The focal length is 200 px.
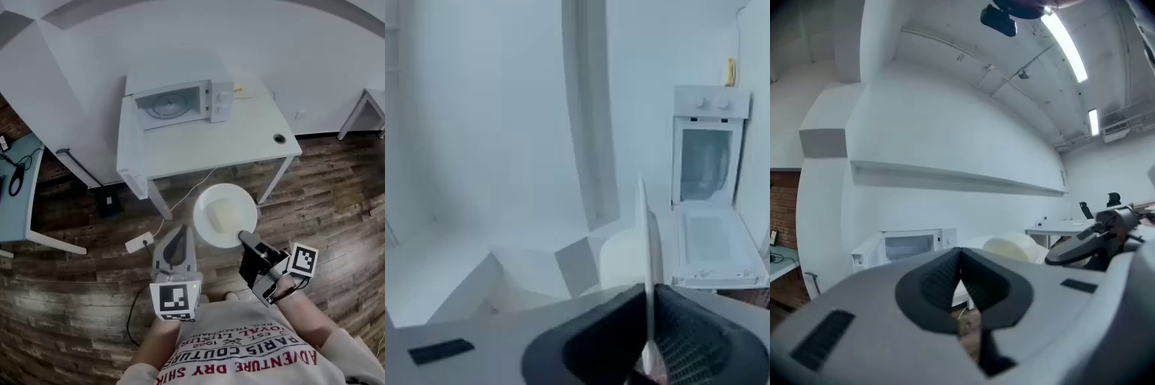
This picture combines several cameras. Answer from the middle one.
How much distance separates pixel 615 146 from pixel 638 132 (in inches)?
6.02

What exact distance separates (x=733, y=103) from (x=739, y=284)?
20.59 inches

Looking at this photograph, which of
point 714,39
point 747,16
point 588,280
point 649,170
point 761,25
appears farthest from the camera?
point 588,280

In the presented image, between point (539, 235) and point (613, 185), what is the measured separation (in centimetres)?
53.4

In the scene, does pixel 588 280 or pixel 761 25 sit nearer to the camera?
pixel 761 25

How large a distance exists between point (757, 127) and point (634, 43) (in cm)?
70.7

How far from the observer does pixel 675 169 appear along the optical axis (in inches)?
24.76

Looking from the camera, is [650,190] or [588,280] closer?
[650,190]

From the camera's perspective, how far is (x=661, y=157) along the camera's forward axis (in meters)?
0.959

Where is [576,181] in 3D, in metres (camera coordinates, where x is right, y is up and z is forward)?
(-0.004, 0.056, 1.047)

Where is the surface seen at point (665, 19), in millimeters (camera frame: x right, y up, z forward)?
(325, 809, 676)

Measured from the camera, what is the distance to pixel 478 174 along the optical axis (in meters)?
1.354

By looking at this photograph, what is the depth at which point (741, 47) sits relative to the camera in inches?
17.53

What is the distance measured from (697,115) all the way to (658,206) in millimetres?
676

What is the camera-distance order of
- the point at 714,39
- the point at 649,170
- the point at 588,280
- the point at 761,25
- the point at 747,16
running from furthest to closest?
the point at 588,280 > the point at 649,170 > the point at 714,39 > the point at 747,16 > the point at 761,25

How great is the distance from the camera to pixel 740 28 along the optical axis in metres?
0.431

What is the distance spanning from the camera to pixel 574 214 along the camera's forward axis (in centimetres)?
114.9

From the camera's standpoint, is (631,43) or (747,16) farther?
(631,43)

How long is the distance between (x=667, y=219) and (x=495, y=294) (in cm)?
132.1

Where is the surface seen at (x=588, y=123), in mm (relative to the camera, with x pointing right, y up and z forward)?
(46, 367, 1054)

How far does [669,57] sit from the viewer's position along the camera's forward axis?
74.3cm

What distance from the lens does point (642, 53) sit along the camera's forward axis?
789 mm

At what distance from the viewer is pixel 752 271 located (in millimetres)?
331
